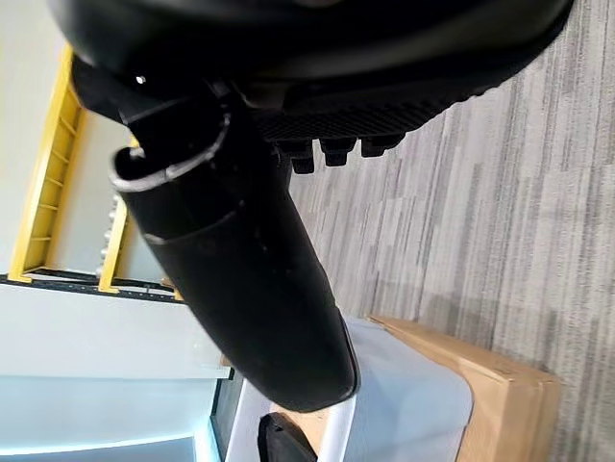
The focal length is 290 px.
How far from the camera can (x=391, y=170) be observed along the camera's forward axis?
1200 mm

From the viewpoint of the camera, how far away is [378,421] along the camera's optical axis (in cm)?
38.5

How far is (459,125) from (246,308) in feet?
3.481

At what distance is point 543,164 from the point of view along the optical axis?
0.669 meters

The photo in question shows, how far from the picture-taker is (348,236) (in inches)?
55.24

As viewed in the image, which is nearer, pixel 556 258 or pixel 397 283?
pixel 556 258

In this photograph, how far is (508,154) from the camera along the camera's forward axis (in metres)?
0.751

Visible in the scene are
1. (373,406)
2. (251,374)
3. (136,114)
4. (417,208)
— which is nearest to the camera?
(136,114)

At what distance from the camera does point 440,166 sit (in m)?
0.959

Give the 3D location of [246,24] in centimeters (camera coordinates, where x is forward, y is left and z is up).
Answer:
(4.5, 0.9, 3.3)

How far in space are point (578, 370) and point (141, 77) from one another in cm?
76.8

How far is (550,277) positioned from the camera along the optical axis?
1.993 ft

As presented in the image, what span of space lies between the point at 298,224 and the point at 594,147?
2.625 ft

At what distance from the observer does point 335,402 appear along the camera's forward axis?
9.6cm

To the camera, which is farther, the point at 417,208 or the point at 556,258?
the point at 417,208

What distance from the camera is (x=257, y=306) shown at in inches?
2.71

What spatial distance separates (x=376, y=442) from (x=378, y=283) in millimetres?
768

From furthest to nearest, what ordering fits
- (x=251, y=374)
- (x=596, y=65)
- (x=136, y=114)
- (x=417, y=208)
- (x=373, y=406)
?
(x=417, y=208) → (x=596, y=65) → (x=373, y=406) → (x=251, y=374) → (x=136, y=114)

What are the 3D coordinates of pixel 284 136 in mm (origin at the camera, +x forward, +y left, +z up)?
(82, 6, 29)

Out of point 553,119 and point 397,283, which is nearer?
point 553,119

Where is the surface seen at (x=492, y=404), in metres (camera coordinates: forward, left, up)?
(0.490, -0.317, -0.280)

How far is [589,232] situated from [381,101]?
2.403ft
